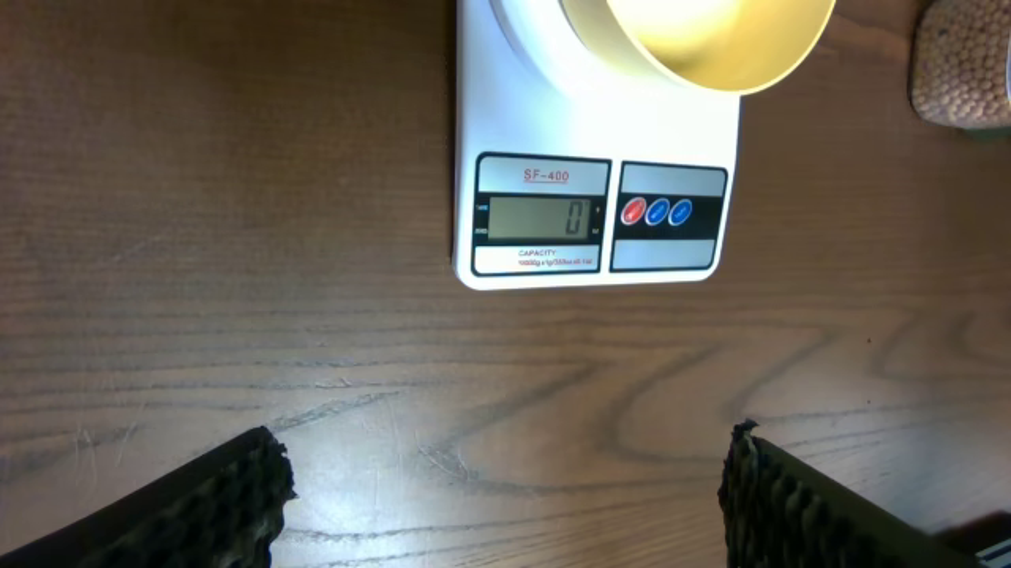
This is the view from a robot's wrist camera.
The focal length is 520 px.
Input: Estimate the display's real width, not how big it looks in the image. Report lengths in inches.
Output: 0.7 in.
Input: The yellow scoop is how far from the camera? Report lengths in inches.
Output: 9.0 in.
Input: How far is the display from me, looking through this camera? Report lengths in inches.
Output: 9.3 in.
